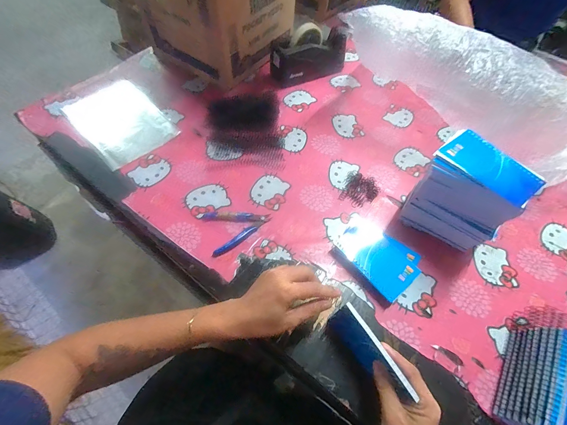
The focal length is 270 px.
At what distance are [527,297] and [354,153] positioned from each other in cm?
41.9

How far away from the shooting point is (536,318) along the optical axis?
40.6 centimetres

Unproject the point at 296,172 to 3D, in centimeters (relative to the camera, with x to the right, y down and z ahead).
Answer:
(2.8, -8.7, 59.4)

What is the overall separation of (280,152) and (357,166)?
17.8 centimetres

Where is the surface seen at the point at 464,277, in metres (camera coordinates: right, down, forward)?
(0.325, 0.117, 0.487)

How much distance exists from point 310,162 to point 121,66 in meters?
0.644

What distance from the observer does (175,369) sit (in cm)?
55.7

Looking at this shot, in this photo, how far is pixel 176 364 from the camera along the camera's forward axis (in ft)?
1.871

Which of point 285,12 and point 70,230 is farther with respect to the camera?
point 70,230

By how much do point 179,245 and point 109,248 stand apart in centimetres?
114.5

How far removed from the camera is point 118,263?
1342 millimetres

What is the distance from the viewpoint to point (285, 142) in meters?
0.636

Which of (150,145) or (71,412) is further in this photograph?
(71,412)

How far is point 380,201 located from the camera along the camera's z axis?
563mm

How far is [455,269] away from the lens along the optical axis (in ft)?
1.613

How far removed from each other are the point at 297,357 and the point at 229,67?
0.671 meters

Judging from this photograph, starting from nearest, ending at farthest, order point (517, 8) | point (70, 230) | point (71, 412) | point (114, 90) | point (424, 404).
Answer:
point (424, 404) < point (114, 90) < point (517, 8) < point (71, 412) < point (70, 230)

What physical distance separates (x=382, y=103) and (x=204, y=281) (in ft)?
2.108

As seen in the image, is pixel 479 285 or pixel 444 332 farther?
pixel 479 285

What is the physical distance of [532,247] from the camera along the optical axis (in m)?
0.529

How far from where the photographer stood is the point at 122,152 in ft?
1.945

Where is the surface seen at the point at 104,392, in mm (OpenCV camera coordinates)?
(-759, 762, 1149)

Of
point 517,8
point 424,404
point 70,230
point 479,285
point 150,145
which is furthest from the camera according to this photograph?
point 70,230
